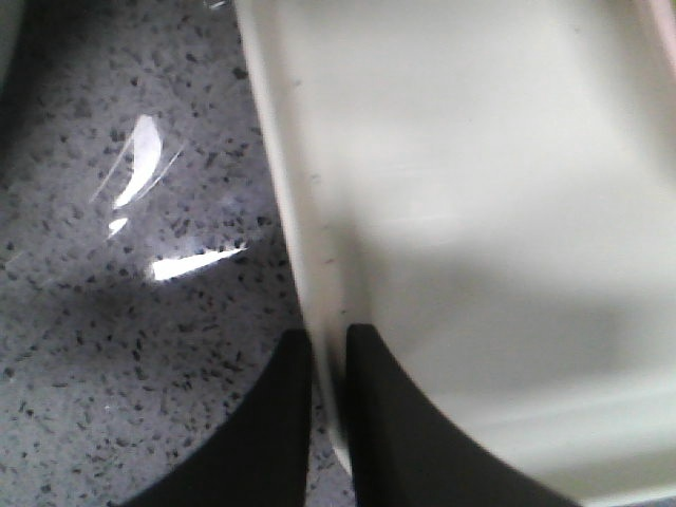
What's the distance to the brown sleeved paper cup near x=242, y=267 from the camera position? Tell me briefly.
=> I can't answer that: there isn't a brown sleeved paper cup in the photo.
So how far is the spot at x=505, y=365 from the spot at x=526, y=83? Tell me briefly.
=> Roughly 6.4 centimeters.
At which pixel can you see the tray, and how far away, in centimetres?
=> x=475, y=211, 11.6 centimeters
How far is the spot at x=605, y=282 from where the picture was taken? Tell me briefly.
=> Its depth is about 11.8 centimeters.
